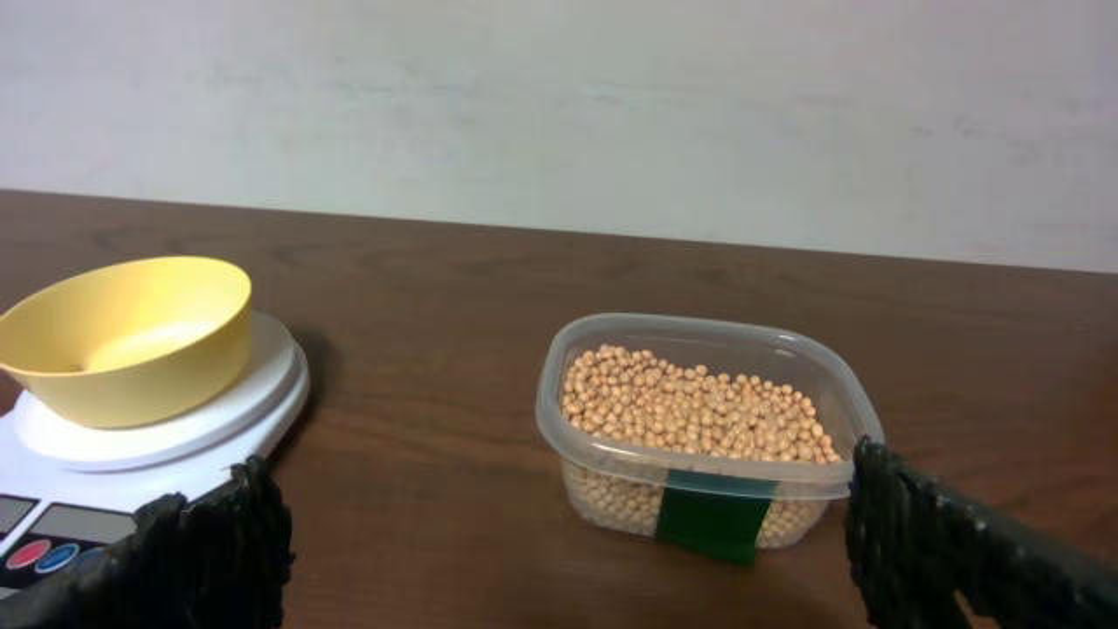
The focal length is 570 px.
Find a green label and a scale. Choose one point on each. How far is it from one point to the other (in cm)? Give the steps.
Green label: pixel (708, 523), depth ≈ 26.4 cm
Scale: pixel (82, 474), depth ≈ 28.2 cm
Gap across the image ≈ 30.9 cm
Depth gap = 28.2 − 26.4 = 1.8 cm
Distance = √(gap across the image² + depth gap²) = √(30.9² + 1.8²) = 31.0 cm
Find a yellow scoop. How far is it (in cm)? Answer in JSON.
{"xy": [126, 339], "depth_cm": 33.7}
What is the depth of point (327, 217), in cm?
63.8
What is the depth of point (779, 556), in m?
0.28
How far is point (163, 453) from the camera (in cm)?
28.5
